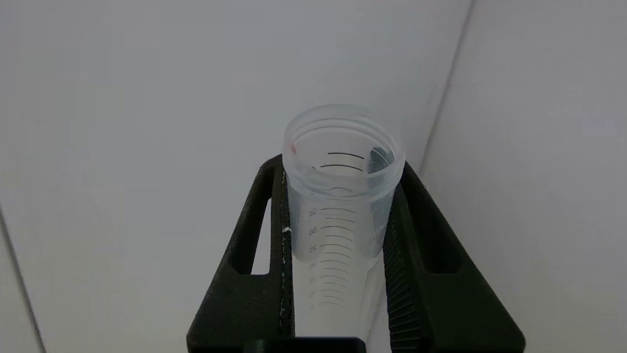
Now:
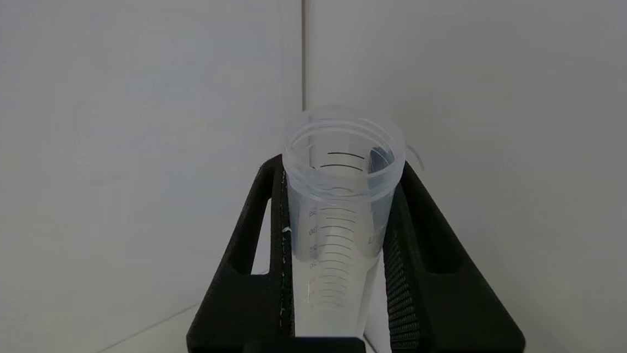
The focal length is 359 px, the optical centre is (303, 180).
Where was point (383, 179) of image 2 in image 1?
moved
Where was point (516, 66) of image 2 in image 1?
[528, 270]
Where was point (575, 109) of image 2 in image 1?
[551, 294]
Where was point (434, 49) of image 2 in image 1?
[491, 250]
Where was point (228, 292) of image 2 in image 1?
on the gripper
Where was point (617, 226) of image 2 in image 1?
[569, 348]
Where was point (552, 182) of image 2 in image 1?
[543, 324]
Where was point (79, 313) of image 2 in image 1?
out of view
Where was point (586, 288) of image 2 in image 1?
out of view
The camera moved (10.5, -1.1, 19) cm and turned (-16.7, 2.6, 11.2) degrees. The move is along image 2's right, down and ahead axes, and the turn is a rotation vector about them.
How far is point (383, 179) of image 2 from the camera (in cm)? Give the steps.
Match in image 1: it moved, so can't triangulate
Depth: about 13.4 cm
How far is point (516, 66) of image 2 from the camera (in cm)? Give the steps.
Match in image 1: (528, 270)
Lens distortion: small
Corrected for the turn = (528, 270) rotated by (16.7, -2.6, -11.2) degrees = (506, 121)
Parallax in y = 121 - 66 = 55 px
Pixels from centre = 121 - 180 = -59 px
Depth = (focal length * move down - pixels from centre * move ahead) / parallax = (359 * (-1.1) - (-59) * 19) / 55 = (-394.9 - (-1121)) / 55 = 726.1 / 55 = 13.2 cm
